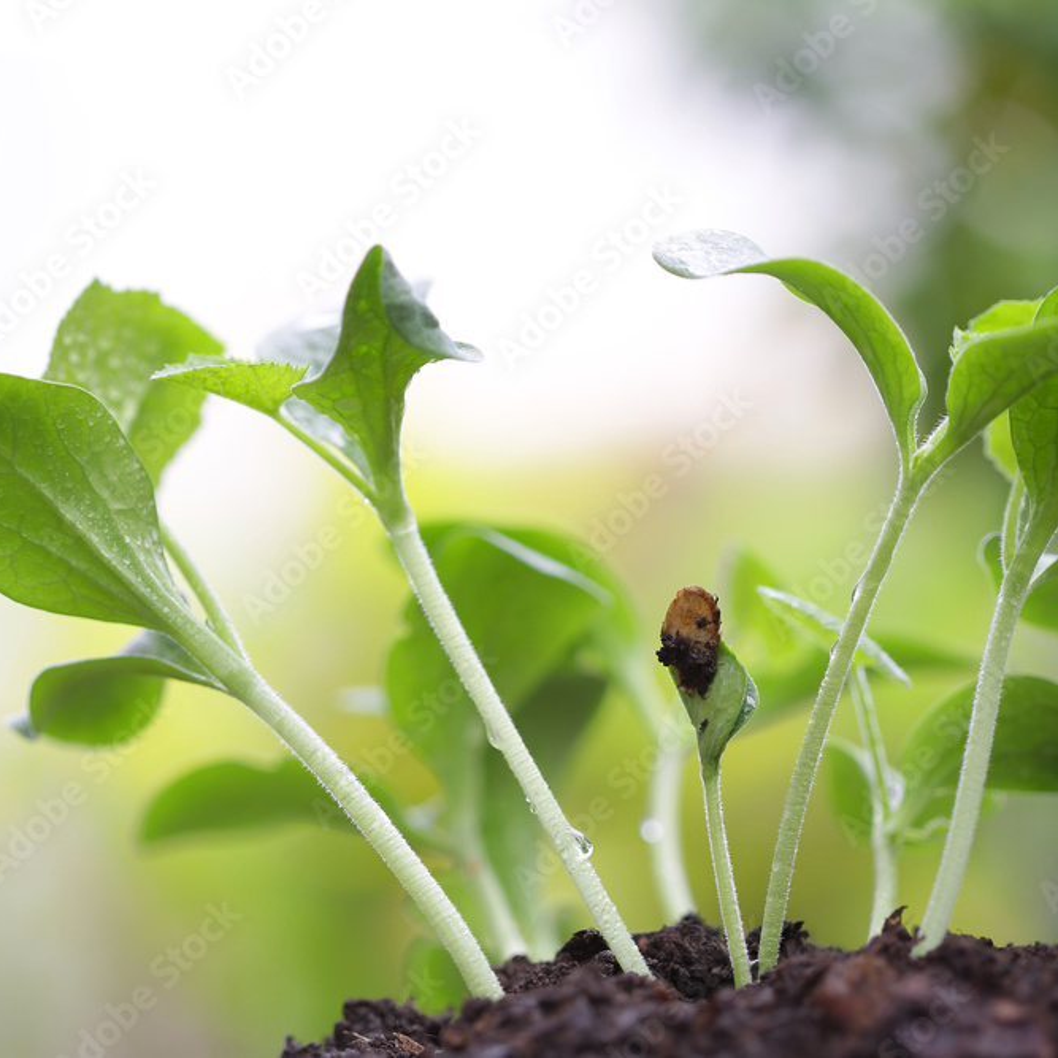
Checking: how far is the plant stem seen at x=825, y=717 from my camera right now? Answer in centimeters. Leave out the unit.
16.6
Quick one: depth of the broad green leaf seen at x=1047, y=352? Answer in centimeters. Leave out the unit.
14.4
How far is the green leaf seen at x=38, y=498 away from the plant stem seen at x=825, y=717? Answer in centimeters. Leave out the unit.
10.5
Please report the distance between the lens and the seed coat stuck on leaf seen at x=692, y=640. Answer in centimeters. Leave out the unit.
15.7
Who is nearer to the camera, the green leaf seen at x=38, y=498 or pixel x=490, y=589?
green leaf seen at x=38, y=498
